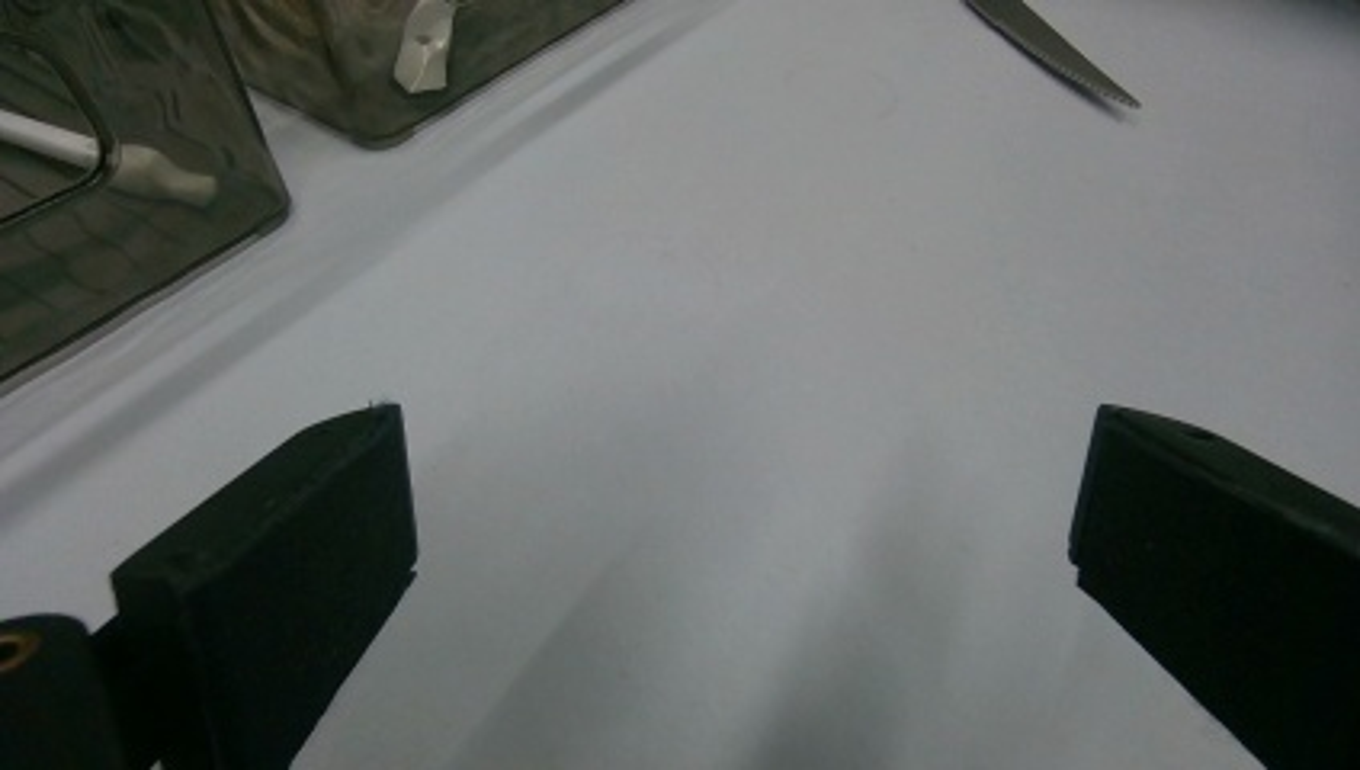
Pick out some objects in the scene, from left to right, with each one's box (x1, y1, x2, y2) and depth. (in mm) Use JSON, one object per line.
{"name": "transparent gray plastic tray", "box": [0, 0, 289, 382], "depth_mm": 148}
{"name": "transparent gray plastic tray", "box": [212, 0, 625, 148], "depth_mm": 189}
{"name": "silver metal piece", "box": [395, 0, 455, 93], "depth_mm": 200}

